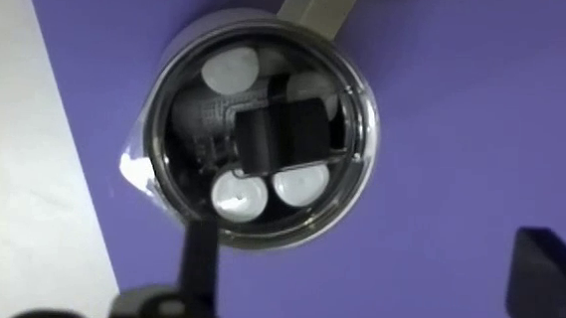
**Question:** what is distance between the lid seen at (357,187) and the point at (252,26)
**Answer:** My estimate is 7.2 cm.

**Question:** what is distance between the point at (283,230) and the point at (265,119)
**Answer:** My estimate is 4.6 cm.

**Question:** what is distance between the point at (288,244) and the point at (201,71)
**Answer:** My estimate is 7.4 cm.

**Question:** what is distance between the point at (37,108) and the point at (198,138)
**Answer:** My estimate is 12.0 cm.

